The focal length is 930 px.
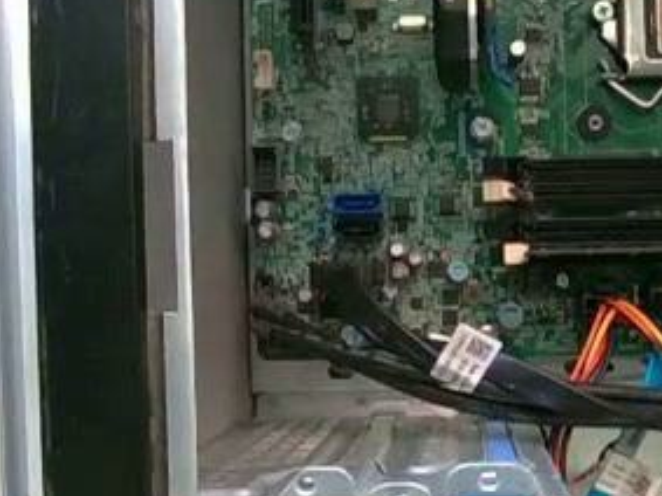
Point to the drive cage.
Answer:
[323,466]

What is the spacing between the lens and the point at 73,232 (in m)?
0.173

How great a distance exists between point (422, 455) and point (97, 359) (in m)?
0.081

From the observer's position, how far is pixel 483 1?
0.257 meters

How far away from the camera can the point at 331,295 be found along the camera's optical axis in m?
0.287

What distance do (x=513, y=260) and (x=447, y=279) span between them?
3.0cm

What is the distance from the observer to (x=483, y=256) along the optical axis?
0.318m

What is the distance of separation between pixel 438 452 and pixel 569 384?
0.054 metres

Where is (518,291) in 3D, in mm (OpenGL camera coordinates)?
(65, -15, -316)

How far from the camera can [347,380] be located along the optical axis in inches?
13.03

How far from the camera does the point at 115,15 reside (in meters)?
0.174

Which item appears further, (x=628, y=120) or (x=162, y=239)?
(x=628, y=120)

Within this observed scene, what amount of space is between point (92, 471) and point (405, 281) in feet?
0.550

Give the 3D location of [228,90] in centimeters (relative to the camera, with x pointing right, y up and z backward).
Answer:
(-3.3, 5.1, -31.2)

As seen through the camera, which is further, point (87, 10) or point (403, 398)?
point (403, 398)

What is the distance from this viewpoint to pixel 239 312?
31.5 centimetres

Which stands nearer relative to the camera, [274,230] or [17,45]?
[274,230]

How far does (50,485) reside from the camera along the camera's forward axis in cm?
17.1
